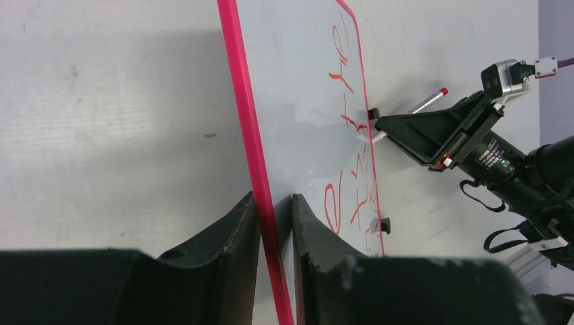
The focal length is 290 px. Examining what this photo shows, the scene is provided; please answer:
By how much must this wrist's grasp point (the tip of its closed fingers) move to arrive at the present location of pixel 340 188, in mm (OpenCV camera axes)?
(52, 2, 97)

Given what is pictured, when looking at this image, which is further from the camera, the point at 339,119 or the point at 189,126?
the point at 189,126

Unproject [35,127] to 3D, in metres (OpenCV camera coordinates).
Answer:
(-0.203, -0.031, 0.235)

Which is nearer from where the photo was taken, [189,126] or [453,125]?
[189,126]

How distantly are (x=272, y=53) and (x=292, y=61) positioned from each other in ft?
0.087

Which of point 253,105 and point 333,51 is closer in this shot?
point 253,105

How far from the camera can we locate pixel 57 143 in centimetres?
24.2

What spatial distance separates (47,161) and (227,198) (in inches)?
6.29

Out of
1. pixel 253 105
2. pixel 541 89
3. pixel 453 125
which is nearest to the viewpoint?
pixel 253 105

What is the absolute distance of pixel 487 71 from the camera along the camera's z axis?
0.361m

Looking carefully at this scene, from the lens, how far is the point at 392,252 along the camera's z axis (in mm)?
441

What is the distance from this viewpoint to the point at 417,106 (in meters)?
0.427

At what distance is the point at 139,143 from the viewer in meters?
0.271

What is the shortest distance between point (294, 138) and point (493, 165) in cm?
28.9

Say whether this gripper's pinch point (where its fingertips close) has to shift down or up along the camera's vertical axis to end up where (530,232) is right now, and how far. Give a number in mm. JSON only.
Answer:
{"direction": "down", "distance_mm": 60}

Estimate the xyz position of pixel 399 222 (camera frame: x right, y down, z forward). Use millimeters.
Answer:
(174, 86, 444)

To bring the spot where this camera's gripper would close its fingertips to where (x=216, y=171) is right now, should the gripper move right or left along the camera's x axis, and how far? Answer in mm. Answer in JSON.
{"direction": "left", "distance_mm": 67}

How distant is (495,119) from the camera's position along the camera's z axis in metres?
0.321

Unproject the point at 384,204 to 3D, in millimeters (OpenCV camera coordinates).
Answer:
(145, 56, 425)

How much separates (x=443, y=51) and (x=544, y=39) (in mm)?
352

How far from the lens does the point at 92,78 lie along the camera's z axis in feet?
0.822

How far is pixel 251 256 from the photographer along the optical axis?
0.097 m

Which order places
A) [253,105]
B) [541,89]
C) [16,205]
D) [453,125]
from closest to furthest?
1. [253,105]
2. [16,205]
3. [453,125]
4. [541,89]

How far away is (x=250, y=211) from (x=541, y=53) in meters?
0.815

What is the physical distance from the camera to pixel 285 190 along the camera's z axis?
14.8 centimetres

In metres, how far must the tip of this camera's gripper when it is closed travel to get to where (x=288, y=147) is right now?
0.028

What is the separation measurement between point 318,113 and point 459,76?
40.7 centimetres
